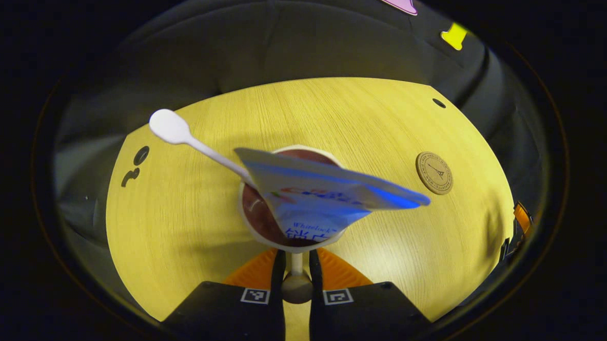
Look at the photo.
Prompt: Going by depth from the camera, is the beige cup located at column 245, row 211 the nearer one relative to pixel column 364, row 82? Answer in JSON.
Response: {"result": true}

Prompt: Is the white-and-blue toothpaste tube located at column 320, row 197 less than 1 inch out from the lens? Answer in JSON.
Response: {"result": false}

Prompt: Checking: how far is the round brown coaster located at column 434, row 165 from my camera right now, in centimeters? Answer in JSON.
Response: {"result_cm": 22.6}

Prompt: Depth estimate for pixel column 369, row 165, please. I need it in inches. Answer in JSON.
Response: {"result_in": 8.8}

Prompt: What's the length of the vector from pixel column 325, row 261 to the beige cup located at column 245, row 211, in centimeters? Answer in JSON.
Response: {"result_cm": 7.4}

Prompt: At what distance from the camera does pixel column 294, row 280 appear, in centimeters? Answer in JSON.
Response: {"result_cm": 8.3}

